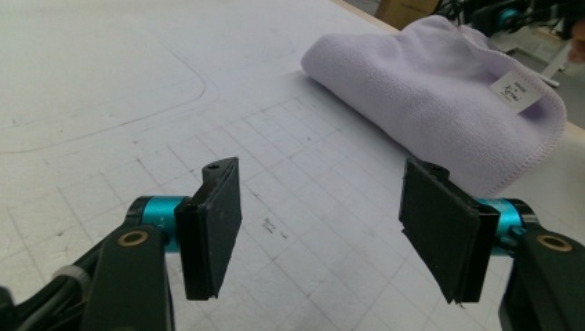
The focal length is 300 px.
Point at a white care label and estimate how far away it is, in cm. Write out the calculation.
Pixel: (515, 91)
Edge pixels: (502, 77), (531, 106)
Apparent span = √((531 − 502)² + (106 − 77)²) = 41 px
Actual span ≈ 2.8 cm
Depth = focal length × actual span / apparent span = 300 × 2.8 / 41 = 20.5 cm
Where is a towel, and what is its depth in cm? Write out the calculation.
Pixel: (413, 77)
Edge pixels: (367, 34), (538, 161)
Apparent span = √((538 − 367)² + (161 − 34)²) = 213 px
Actual span ≈ 16.1 cm
Depth = focal length × actual span / apparent span = 300 × 16.1 / 213 = 22.7 cm
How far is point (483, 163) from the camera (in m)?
0.190
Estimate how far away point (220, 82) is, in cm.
24.6
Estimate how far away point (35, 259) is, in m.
0.123
